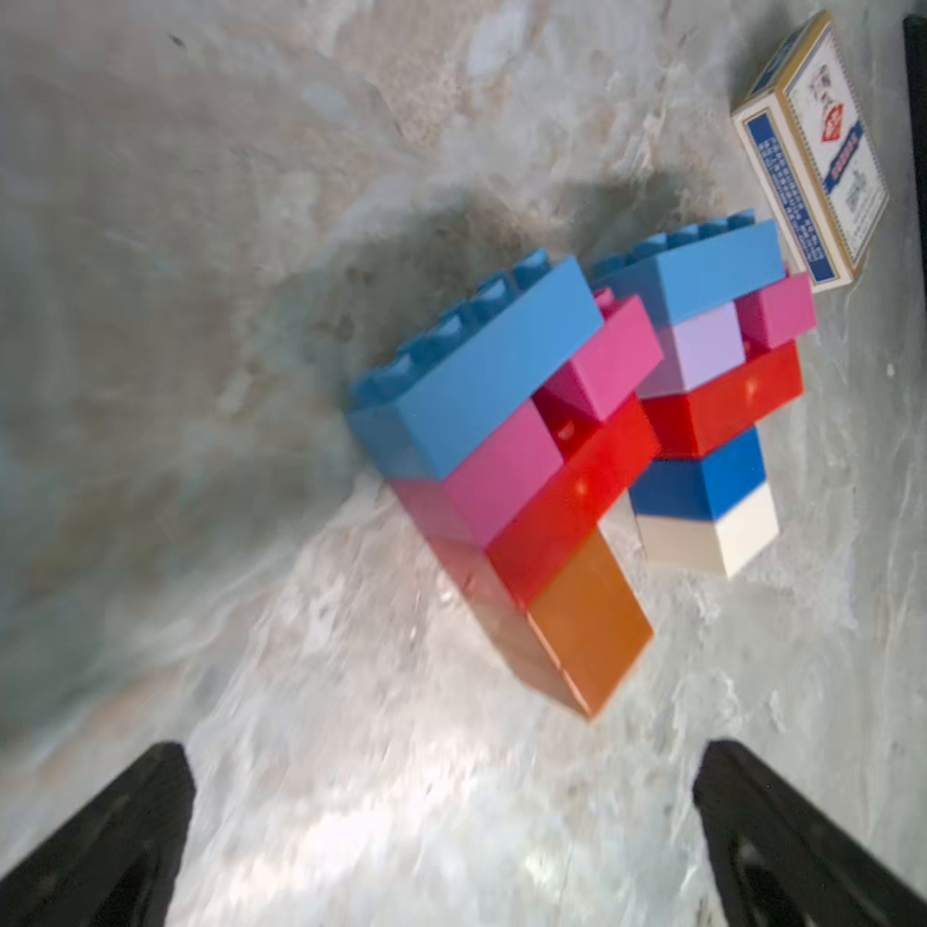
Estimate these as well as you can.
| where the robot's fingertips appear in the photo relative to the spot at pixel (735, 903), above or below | above |
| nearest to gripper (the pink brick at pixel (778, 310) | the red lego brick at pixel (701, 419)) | the red lego brick |
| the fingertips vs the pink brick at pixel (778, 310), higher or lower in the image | lower |
